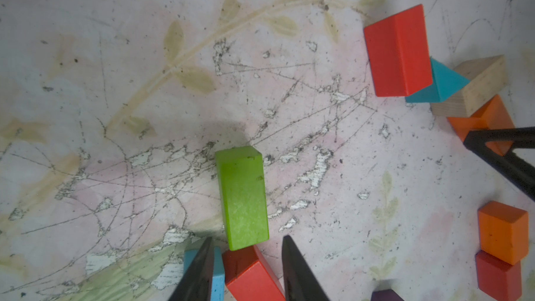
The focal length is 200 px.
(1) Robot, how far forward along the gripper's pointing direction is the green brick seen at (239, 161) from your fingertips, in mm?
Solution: It's 47 mm.
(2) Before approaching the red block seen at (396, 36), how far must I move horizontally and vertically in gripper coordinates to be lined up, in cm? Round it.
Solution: Move the gripper 11 cm right and 8 cm up.
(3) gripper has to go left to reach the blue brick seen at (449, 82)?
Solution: No.
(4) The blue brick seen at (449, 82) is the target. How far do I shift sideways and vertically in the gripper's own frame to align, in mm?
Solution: It's 173 mm right and 50 mm up.
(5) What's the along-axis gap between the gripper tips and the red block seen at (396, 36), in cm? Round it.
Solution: Estimated 10 cm.
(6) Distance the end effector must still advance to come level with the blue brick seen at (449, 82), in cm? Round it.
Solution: Approx. 11 cm.
